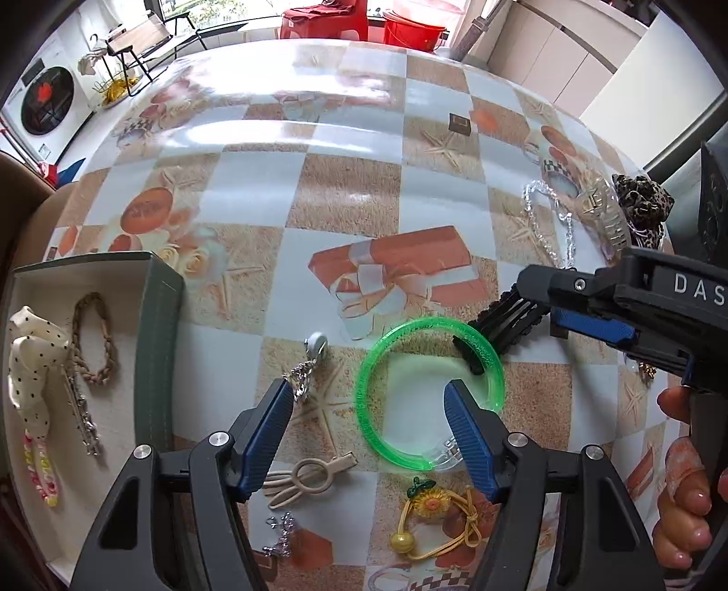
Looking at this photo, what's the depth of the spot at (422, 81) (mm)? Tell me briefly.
Maybe 202 mm.
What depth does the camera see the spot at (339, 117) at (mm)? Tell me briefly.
Roughly 180 mm from the viewpoint.
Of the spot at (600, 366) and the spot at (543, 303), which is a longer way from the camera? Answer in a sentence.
The spot at (600, 366) lies farther out.
